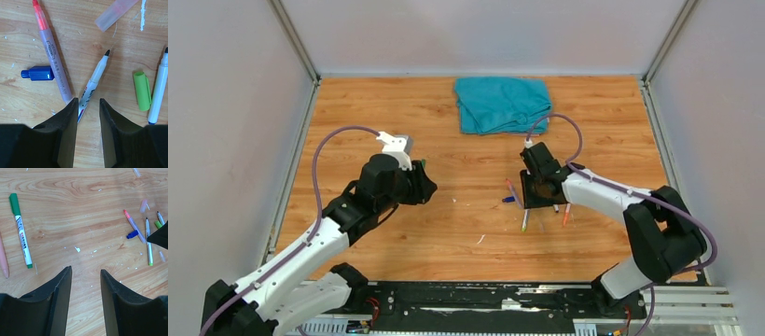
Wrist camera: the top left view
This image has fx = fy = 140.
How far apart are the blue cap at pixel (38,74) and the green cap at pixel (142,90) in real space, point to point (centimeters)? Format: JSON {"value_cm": 10.6}
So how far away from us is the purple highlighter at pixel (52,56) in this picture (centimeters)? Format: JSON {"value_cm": 13.0}
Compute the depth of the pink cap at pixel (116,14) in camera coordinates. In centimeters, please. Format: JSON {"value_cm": 11.1}
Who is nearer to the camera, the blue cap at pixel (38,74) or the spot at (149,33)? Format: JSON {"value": "spot at (149,33)"}
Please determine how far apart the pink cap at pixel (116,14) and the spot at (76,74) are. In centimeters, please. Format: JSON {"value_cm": 6.9}
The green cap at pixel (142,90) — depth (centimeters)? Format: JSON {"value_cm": 13.4}
